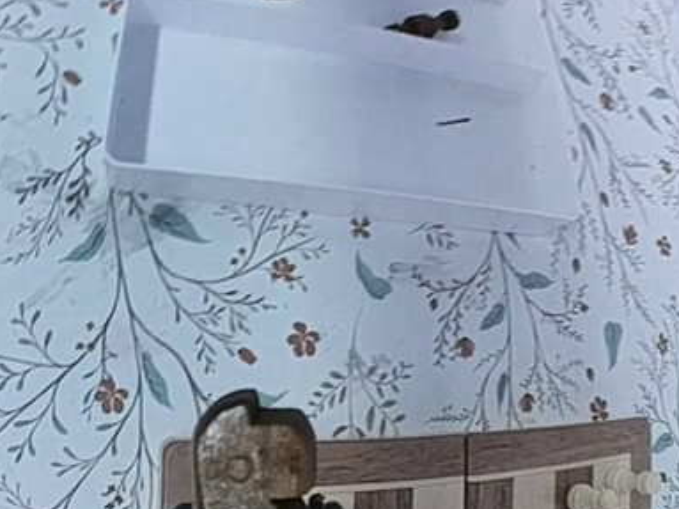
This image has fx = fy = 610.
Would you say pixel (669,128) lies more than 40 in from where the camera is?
No
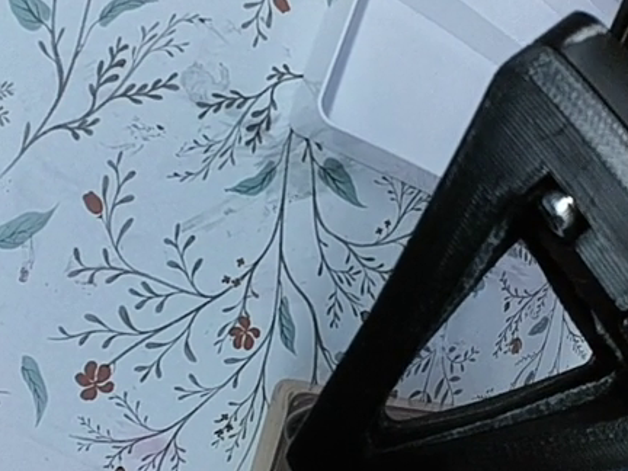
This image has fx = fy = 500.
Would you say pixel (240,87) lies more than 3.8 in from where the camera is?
Yes
